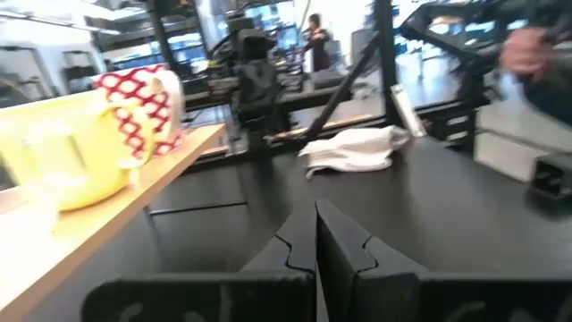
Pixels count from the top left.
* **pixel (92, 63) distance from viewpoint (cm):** 423.6
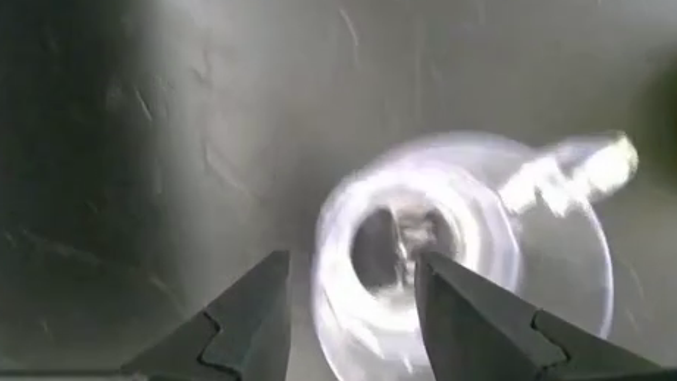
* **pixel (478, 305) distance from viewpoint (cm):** 7.7
